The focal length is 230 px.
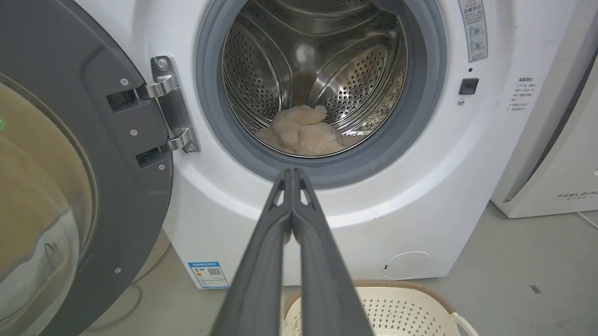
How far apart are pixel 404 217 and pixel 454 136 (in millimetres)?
165

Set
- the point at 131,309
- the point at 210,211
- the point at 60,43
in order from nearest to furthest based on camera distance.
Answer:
the point at 60,43 < the point at 210,211 < the point at 131,309

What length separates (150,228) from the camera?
0.318m

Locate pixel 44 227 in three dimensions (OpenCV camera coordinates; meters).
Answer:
(-0.212, 0.055, 0.181)

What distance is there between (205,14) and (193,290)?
2.046 feet

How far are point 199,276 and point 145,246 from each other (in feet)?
0.813

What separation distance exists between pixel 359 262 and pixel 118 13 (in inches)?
22.50

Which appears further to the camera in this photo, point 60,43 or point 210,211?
point 210,211

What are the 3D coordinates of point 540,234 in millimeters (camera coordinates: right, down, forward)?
(723, 217, 632)

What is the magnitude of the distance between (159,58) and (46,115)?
13.5 centimetres

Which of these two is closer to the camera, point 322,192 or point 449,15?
point 449,15

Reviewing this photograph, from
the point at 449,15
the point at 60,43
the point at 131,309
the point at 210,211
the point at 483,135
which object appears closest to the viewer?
the point at 60,43

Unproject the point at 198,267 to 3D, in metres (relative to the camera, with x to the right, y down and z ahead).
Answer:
(-0.218, 0.236, 0.503)

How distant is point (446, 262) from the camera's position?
0.504 metres

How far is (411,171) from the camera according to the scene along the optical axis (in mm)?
386

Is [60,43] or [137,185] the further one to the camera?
[137,185]

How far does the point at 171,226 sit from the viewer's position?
0.427 m

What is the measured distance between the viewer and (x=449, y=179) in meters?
0.368

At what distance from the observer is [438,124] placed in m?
0.341

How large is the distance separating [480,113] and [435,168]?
10.5cm

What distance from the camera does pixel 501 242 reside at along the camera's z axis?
62.7cm

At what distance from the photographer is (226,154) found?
0.369 m

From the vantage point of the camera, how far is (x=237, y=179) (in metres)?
0.396
